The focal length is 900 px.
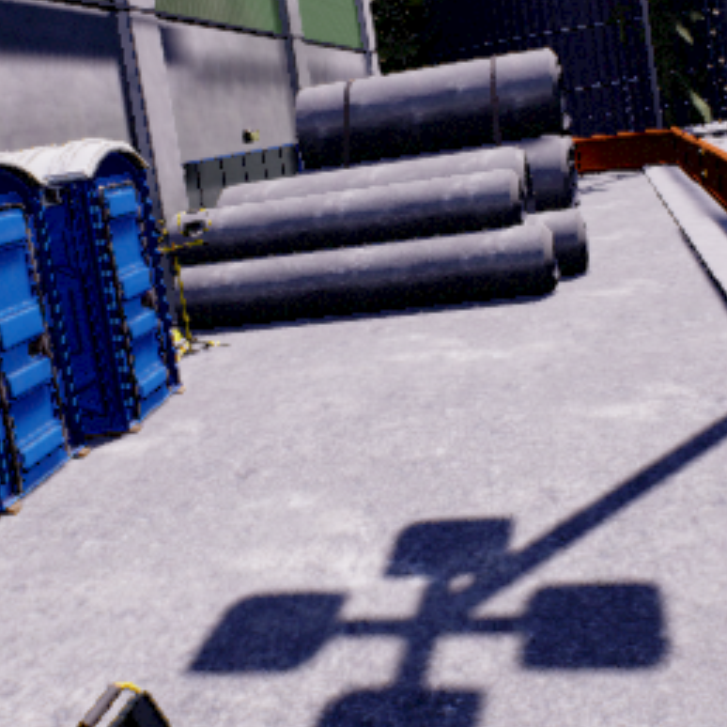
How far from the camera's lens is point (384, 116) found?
18.1 meters

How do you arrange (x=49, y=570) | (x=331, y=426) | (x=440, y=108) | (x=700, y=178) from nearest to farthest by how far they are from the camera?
(x=49, y=570) < (x=331, y=426) < (x=440, y=108) < (x=700, y=178)

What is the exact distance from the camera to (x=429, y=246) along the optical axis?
42.3ft

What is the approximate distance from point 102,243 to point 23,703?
491cm

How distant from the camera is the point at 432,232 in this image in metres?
13.2

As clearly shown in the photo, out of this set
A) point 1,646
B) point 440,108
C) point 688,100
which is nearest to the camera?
point 1,646

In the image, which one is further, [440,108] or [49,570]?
[440,108]

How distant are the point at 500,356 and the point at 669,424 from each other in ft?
9.42

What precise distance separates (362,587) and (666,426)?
2999 millimetres

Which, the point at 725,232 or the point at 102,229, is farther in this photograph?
the point at 725,232

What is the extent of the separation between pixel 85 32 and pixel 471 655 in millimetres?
11077

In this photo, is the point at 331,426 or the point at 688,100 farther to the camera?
the point at 688,100

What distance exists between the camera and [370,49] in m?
28.4

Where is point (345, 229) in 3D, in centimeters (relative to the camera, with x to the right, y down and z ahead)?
(-27, -209, 1350)

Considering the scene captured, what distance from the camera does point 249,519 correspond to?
22.9 feet

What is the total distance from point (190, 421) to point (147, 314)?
1.32 meters

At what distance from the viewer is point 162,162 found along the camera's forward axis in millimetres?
14388

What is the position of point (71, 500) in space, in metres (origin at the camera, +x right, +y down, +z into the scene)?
(-2.42, 1.05, 7.99)

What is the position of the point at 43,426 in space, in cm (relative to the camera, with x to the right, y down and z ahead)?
(-288, 49, 853)

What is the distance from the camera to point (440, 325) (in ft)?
39.0

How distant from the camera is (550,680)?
4.62m

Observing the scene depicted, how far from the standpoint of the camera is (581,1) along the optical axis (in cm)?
4302

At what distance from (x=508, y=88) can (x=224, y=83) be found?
5.73 meters
